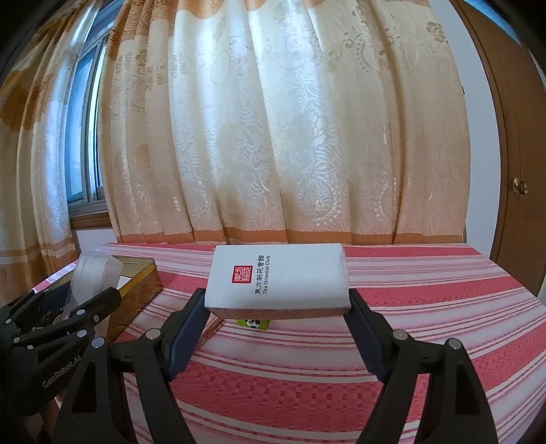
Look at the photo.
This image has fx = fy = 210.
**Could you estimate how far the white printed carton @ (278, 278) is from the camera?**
The white printed carton @ (278, 278) sits about 10.8 centimetres away.

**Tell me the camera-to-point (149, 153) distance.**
Roughly 45.3 centimetres from the viewpoint.

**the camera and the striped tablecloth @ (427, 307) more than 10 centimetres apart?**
Yes

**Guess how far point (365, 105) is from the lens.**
Maybe 36.2 centimetres.

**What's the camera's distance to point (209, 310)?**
The camera is 10.4 centimetres from point (209, 310).

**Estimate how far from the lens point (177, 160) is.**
That's 44.2 centimetres.

